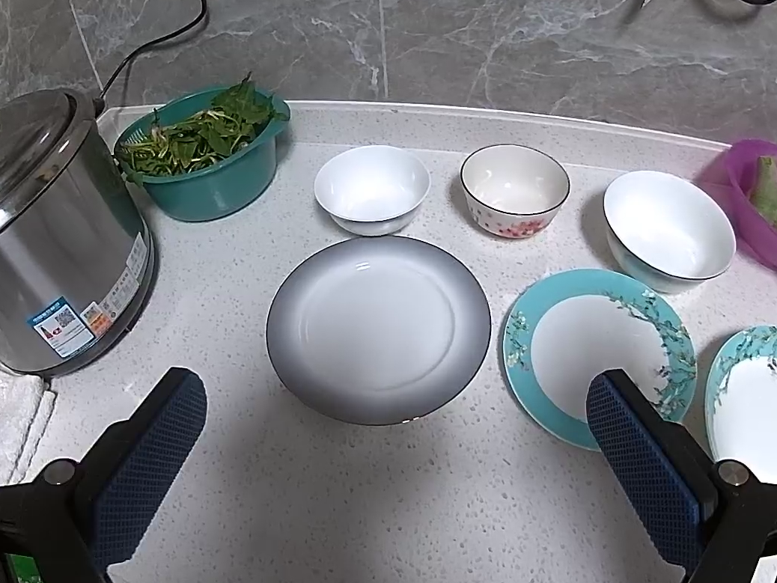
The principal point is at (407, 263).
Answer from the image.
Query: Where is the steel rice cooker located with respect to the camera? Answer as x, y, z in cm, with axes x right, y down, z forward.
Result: -26.8, -0.1, 25.2
